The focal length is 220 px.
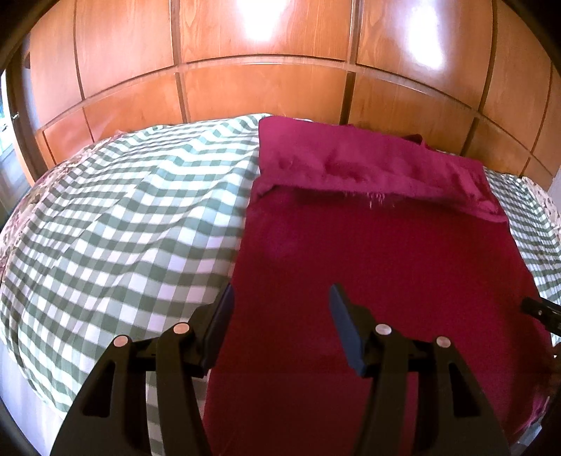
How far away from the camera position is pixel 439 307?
141mm

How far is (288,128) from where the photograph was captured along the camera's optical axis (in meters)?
0.28

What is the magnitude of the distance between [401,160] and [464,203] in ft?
0.37

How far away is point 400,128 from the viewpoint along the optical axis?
43.2 centimetres

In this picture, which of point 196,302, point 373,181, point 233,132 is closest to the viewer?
point 196,302

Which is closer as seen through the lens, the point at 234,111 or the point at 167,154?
the point at 167,154

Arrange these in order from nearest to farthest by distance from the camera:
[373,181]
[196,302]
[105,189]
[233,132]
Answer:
1. [196,302]
2. [373,181]
3. [105,189]
4. [233,132]

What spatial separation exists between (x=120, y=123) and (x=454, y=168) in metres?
0.82

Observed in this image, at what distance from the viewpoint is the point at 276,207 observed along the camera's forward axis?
0.21 m

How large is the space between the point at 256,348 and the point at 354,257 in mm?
106

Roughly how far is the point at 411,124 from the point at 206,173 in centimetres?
49.1

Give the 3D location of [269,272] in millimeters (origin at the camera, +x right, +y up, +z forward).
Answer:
(-8, -28, 163)

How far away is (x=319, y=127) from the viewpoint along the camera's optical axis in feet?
0.93

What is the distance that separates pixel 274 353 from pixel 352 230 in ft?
0.42

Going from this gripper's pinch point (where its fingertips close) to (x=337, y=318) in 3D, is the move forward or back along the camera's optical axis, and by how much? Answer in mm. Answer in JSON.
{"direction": "back", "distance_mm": 33}

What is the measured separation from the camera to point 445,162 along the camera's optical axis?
263 millimetres

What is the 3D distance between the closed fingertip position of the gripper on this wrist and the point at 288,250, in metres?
0.05

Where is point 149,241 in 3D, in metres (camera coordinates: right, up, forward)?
(-0.136, -0.006, 0.197)

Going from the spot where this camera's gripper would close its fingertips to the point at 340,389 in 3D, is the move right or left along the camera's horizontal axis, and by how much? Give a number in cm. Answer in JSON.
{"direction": "right", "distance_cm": 3.8}

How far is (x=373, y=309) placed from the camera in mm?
143

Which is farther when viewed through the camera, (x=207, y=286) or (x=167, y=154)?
(x=167, y=154)

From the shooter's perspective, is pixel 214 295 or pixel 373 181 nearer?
pixel 214 295

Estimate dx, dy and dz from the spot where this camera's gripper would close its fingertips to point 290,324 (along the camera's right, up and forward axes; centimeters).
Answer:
(0.7, -2.5, 0.6)

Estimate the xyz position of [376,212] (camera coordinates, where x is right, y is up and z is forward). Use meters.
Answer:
(0.102, 0.024, 0.211)

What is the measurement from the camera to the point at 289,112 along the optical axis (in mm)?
446

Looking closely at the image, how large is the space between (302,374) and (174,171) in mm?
284

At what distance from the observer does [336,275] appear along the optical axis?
0.16m
